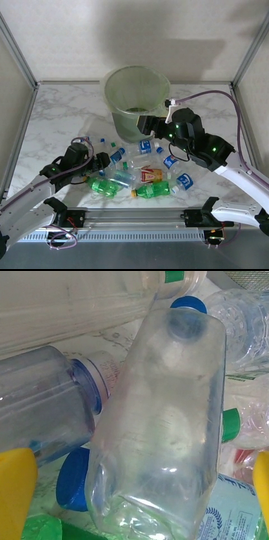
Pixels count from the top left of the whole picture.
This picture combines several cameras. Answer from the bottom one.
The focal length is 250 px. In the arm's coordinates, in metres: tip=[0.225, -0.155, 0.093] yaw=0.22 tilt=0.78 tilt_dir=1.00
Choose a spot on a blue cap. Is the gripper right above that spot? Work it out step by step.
Blue cap: at (73, 479)
Going straight down, the gripper lands at: (71, 429)
Error right in the image ≈ -0.009 m
Error up in the image ≈ -0.019 m
Image right, in the arm's axes = (cos(yaw), sin(yaw)) = (cos(0.22), sin(0.22)) = (0.976, 0.218)
Image up, in the arm's axes = (-sin(yaw), cos(yaw)) = (-0.218, 0.976)
Move = error right × image right + error up × image up = -0.009 × (0.976, 0.218) + (-0.019) × (-0.218, 0.976) = (-0.005, -0.021) m
Goal = tip + move = (0.225, -0.155) + (-0.005, -0.021) = (0.220, -0.176) m
Length of the move = √((-0.005)² + (-0.021)²) = 0.022 m
Lined up (within 0.02 m)? 0.022 ≥ 0.02, so no
